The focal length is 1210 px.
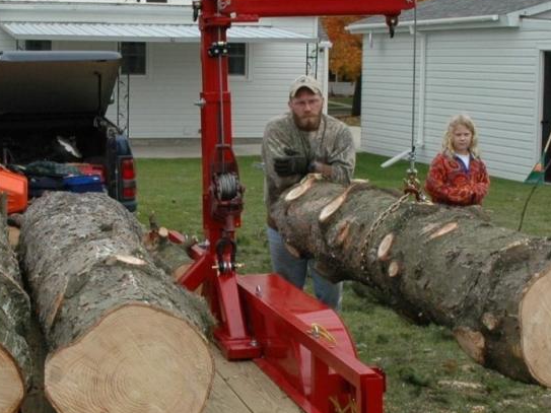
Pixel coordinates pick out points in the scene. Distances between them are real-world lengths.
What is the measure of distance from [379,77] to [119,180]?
1792 cm

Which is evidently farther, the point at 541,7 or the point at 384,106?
the point at 384,106

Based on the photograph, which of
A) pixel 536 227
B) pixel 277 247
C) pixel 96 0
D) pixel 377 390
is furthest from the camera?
pixel 96 0

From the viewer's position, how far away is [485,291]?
15.9 ft

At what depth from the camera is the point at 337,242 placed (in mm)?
6238

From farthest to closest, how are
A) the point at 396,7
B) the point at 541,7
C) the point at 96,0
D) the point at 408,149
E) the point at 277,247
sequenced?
1. the point at 96,0
2. the point at 408,149
3. the point at 541,7
4. the point at 277,247
5. the point at 396,7

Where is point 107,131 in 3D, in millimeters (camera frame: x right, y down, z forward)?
(-1313, -586, 9369)

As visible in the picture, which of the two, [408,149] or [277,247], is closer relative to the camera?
[277,247]

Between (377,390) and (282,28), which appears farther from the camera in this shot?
(282,28)

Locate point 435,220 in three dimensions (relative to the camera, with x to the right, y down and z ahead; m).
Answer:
(0.73, 0.07, 5.54)

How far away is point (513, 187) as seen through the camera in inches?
777

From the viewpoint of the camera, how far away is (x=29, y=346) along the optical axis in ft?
18.3

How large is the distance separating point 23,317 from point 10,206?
9.19 feet

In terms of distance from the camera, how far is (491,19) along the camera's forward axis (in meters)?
21.4

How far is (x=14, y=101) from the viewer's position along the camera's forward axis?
30.1ft

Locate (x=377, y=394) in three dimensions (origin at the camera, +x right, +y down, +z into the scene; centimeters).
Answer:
(39, 71, 455)

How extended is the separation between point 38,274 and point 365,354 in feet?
10.8

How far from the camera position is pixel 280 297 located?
597cm

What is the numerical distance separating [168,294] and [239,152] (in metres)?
21.8

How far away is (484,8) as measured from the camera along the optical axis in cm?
2249

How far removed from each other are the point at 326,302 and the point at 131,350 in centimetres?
312

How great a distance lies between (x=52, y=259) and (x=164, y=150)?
69.9 ft

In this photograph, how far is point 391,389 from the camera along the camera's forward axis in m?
7.55
